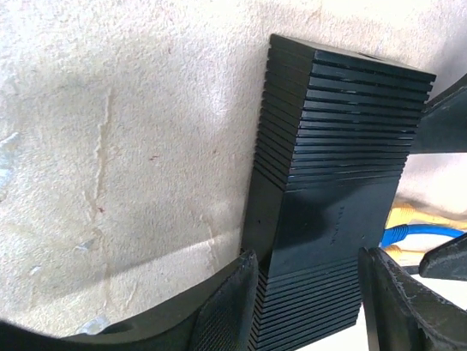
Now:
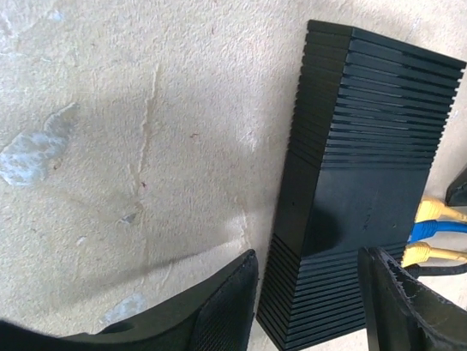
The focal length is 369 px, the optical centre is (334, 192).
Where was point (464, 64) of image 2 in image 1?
[433, 77]
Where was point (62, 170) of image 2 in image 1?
[8, 202]
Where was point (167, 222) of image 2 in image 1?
[129, 245]
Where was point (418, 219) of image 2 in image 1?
[388, 226]
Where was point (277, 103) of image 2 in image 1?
[242, 120]
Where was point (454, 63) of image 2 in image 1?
[423, 77]
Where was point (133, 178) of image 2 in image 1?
[89, 204]
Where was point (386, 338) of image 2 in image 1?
on the gripper
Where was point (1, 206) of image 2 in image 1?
out of view
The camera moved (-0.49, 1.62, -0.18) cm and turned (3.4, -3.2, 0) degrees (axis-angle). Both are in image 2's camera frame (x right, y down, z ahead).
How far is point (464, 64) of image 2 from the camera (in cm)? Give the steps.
In image 1: (433, 77)
Lens distortion: small
Without the rotation = (433, 77) rotated by (-3.4, 3.2, 0) degrees = (454, 99)
Parallax in y = 99 - 64 = 35 px
Pixels from centre = 99 - 192 = -93 px
Depth = (focal length × move down - pixels from centre × move ahead) / parallax = (369 × 1.62 - (-93) × (-0.18)) / 35 = (597.78 - 16.74) / 35 = 581.04 / 35 = 16.6 cm
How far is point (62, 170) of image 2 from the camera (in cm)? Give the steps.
In image 1: (8, 202)
Lens distortion: too large to triangulate
Depth by eye ≈ 11.2 cm
